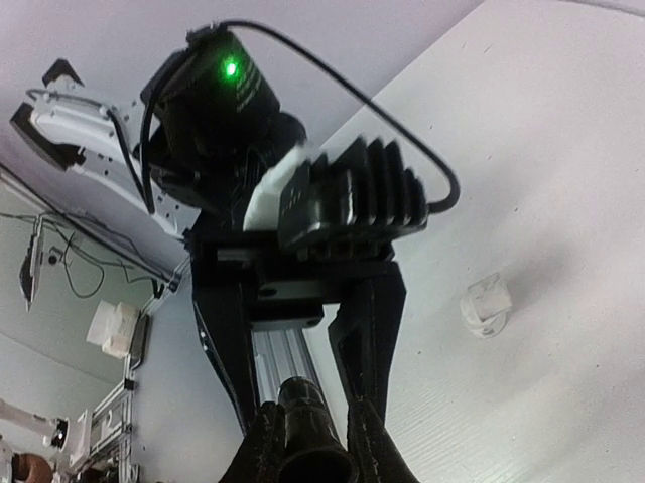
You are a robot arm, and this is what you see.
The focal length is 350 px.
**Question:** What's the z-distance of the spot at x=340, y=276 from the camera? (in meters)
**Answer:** Close to 0.16 metres.

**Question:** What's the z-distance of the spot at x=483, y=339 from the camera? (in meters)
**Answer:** Close to 0.29 metres.

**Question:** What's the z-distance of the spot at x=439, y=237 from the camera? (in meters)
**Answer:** Close to 0.38 metres.

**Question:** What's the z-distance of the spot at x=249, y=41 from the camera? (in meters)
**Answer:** Close to 0.55 metres.

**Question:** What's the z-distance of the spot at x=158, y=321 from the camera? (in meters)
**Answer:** Close to 0.79 metres.

